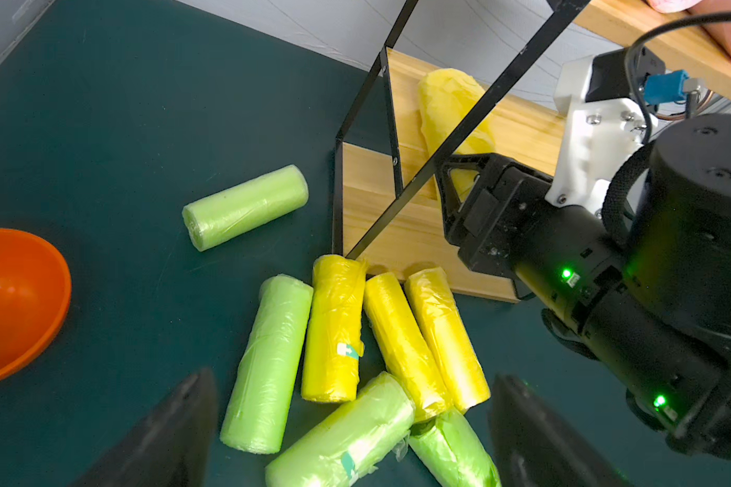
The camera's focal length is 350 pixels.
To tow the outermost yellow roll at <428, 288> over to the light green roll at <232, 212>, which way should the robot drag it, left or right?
Left
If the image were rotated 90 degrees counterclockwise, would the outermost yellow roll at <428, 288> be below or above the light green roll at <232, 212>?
Above
